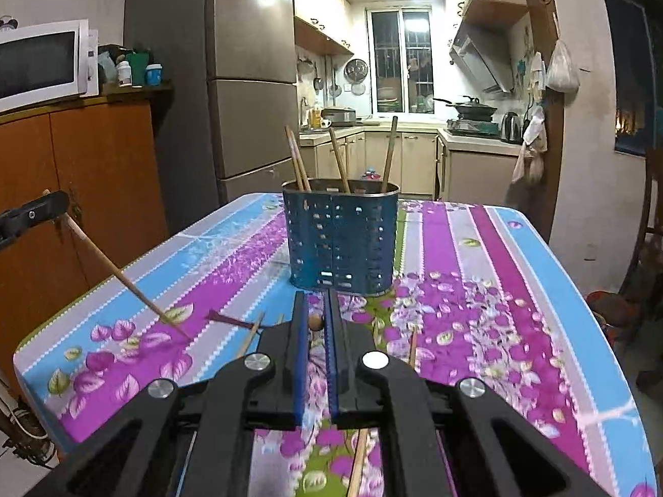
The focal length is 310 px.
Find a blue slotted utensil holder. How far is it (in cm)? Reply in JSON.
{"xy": [341, 237], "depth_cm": 38.5}
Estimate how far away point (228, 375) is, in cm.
7.1
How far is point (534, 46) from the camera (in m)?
1.175
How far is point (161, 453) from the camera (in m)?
0.047
